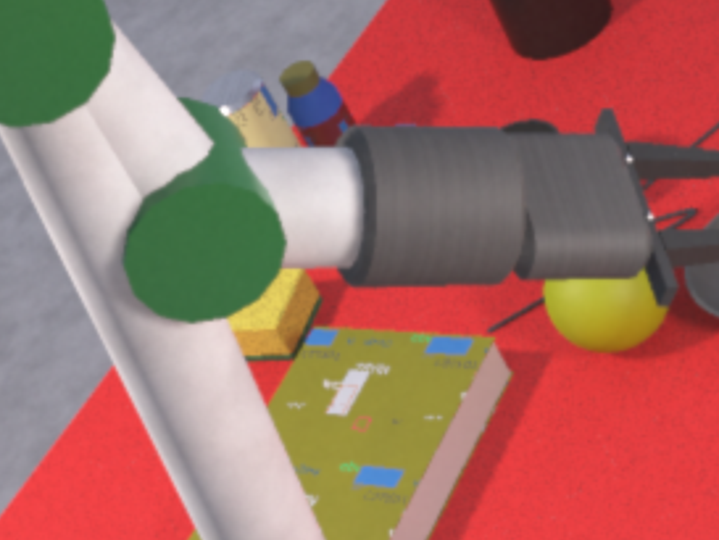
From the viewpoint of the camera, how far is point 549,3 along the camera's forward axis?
1585mm

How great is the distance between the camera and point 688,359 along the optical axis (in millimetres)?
1316

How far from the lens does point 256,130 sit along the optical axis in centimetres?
152.8

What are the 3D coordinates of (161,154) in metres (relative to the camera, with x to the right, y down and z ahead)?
(-0.079, -0.046, 0.806)

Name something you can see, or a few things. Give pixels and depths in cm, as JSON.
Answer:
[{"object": "book", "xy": [372, 454], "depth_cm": 132.5}]

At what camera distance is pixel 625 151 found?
3.026 feet

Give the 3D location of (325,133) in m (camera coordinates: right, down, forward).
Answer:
(-0.027, -0.109, 1.598)

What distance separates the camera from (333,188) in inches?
33.29

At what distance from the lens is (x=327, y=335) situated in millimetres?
1432

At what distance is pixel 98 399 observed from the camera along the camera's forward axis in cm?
155.2

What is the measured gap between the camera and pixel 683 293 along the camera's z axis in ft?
4.47
